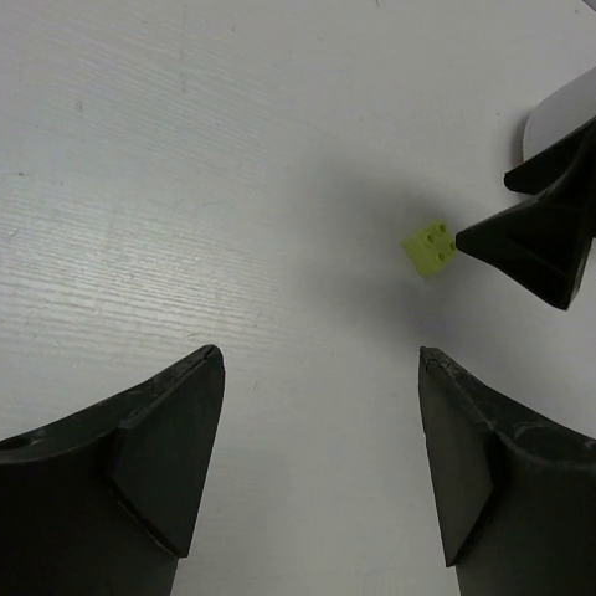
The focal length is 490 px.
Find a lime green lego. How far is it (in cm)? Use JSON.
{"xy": [430, 247], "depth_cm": 36.4}
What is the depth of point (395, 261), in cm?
36.9
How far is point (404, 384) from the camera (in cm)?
35.6
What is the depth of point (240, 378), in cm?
29.6
